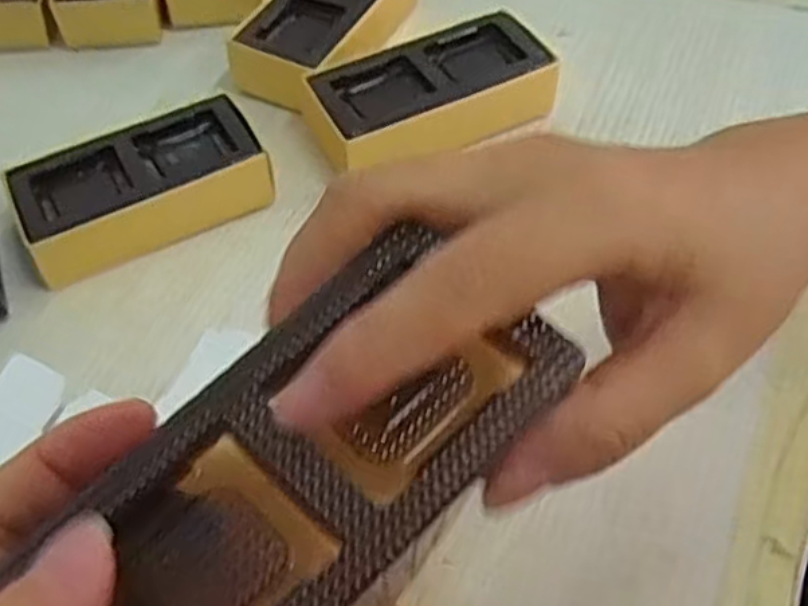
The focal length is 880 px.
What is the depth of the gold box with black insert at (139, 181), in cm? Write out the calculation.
Endpoints: (21, 239), (262, 145)
Real size ≈ 12.0 cm
Size in pixels = √((262 − 21)² + (239 − 145)²) = 259 px
Depth = focal length × real size / size in pixels = 880 × 12.0 / 259 = 40.8 cm
